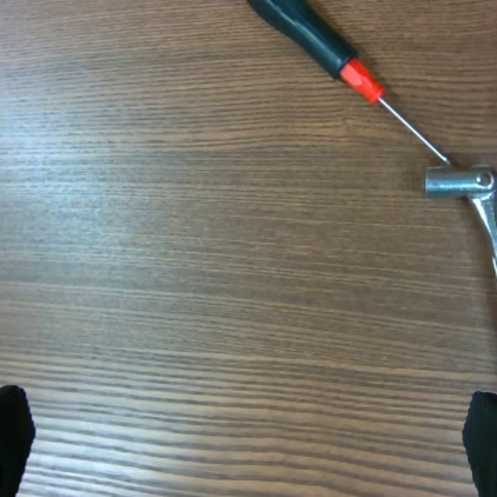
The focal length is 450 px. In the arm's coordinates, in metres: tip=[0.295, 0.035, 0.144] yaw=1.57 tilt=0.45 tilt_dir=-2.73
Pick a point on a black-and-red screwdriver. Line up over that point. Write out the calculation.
Black-and-red screwdriver: pixel (329, 43)
Where the gripper would land: (301, 304)
Error right in the image ~ 0.015 m
Error up in the image ~ 0.135 m
Image right, in the arm's axes = (cos(yaw), sin(yaw)) = (cos(1.57), sin(1.57)) = (0.001, 1.000)
Image up, in the arm's axes = (-sin(yaw), cos(yaw)) = (-1.000, 0.001)
Move = error right * image right + error up * image up = 0.015 * (0.001, 1.000) + 0.135 * (-1.000, 0.001) = (-0.135, 0.015) m
New position = tip + move = (0.295, 0.035) + (-0.135, 0.015) = (0.160, 0.050) m
Length of the move = sqrt((-0.135)**2 + 0.015**2) = 0.136 m
Lined up before moving (within 0.02 m)? 0.136 >= 0.02, so no
